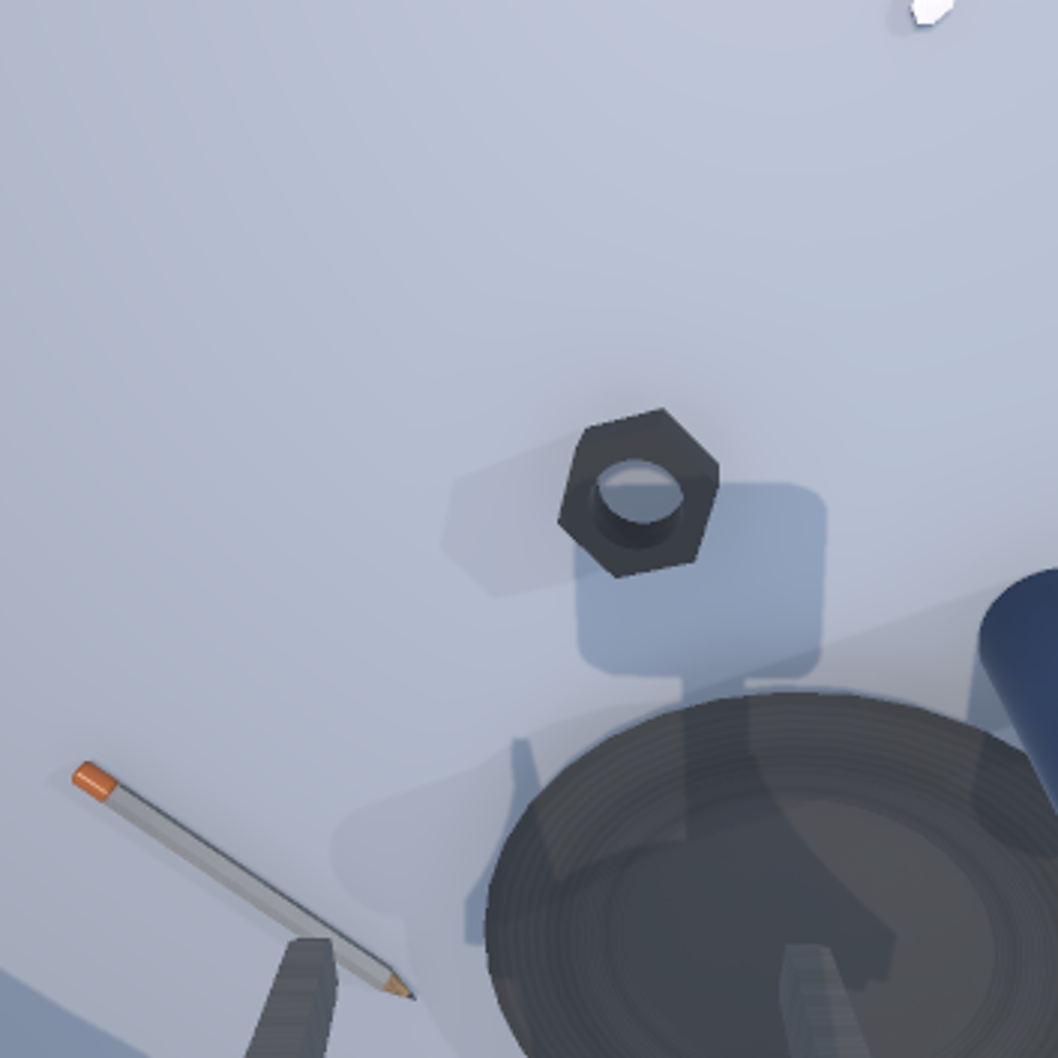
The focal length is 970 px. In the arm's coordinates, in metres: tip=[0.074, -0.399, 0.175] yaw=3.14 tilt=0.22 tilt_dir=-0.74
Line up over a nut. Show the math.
Nut: pixel (627, 534)
Going straight down, the gripper lands at: (641, 560)
Gap right in the image ≈ -0.004 m
Gap up in the image ≈ 0.002 m
Image right, in the arm's axes = (cos(yaw), sin(yaw)) = (cos(3.14), sin(3.14)) = (-1.000, 0.002)
Image up, in the arm's axes = (-sin(yaw), cos(yaw)) = (-0.002, -1.000)
Move = gap right · image right + gap up · image up = -0.004 · (-1.000, 0.002) + 0.002 · (-0.002, -1.000) = (0.004, -0.002) m
Goal = tip + move = (0.074, -0.399) + (0.004, -0.002) = (0.078, -0.401) m
Length of the move = √(0.004² + (-0.002)²) = 0.004 m
Lined up to begin with (within 0.02 m)? 0.004 < 0.02, so yes
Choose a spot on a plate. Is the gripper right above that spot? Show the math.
Plate: pixel (807, 849)
Going straight down, the gripper lands at: (641, 560)
Gap right in the image ≈ 0.044 m
Gap up in the image ≈ -0.084 m
Image right, in the arm's axes = (cos(yaw), sin(yaw)) = (cos(3.14), sin(3.14)) = (-1.000, 0.002)
Image up, in the arm's axes = (-sin(yaw), cos(yaw)) = (-0.002, -1.000)
Move = gap right · image right + gap up · image up = 0.044 · (-1.000, 0.002) + (-0.084) · (-0.002, -1.000) = (-0.044, 0.084) m
Goal = tip + move = (0.074, -0.399) + (-0.044, 0.084) = (0.030, -0.315) m
Length of the move = √((-0.044)² + 0.084²) = 0.095 m
Lined up (within 0.02 m)? 0.095 ≥ 0.02, so no
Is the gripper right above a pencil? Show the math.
Pencil: pixel (235, 876)
Going straight down, the gripper lands at: (641, 560)
Gap right in the image ≈ -0.118 m
Gap up in the image ≈ -0.116 m
Image right, in the arm's axes = (cos(yaw), sin(yaw)) = (cos(3.14), sin(3.14)) = (-1.000, 0.002)
Image up, in the arm's axes = (-sin(yaw), cos(yaw)) = (-0.002, -1.000)
Move = gap right · image right + gap up · image up = -0.118 · (-1.000, 0.002) + (-0.116) · (-0.002, -1.000) = (0.118, 0.116) m
Goal = tip + move = (0.074, -0.399) + (0.118, 0.116) = (0.192, -0.283) m
Length of the move = √(0.118² + 0.116²) = 0.165 m
Lined up (within 0.02 m)? 0.165 ≥ 0.02, so no
